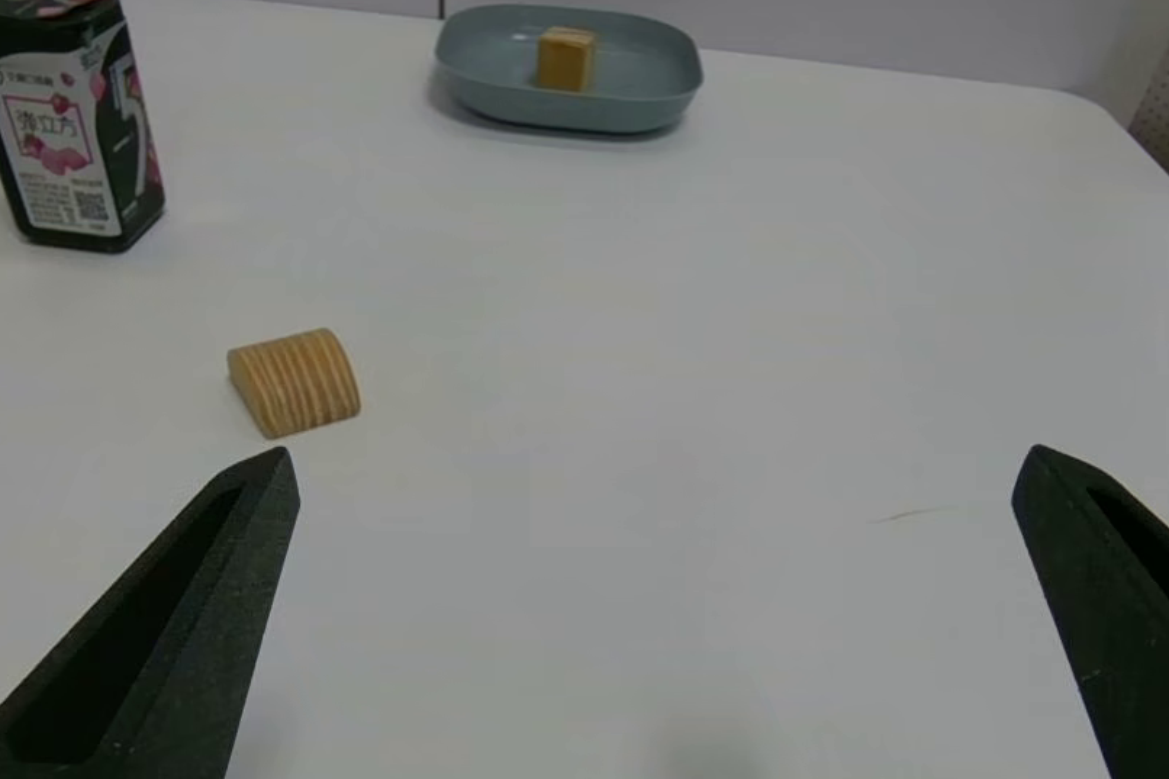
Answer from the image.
Question: Against the grey-blue dish @ <625, 74>, is the tiny light-brown wooden cube @ <290, 372> positioned right or left in this shot?
Answer: left

Question: Destination is the small wooden cube @ <567, 45>. Moving the tiny light-brown wooden cube @ <290, 372> there: closer to the camera or farther from the camera?
Answer: farther

Question: Suppose the grey-blue dish @ <625, 74> doesn't move. Would the tiny light-brown wooden cube @ <290, 372> have to travel farther from the camera or closer to the camera to reach it?
Answer: farther

Question: From the tiny light-brown wooden cube @ <290, 372>, which vertical direction in the image leads to the grey-blue dish @ <625, 74>? Say up or down.
Answer: up

Question: Fingers open to 20 mm. Is the tiny light-brown wooden cube @ <290, 372> too wide for them?
Answer: yes

Question: Image-space vertical direction needed to move the tiny light-brown wooden cube @ <290, 372> onto the small wooden cube @ <567, 45>: up or down?
Answer: up

Question: Imagine someone sliding the tiny light-brown wooden cube @ <290, 372> over to the small wooden cube @ <567, 45>. Right or left, in the image?
Answer: right

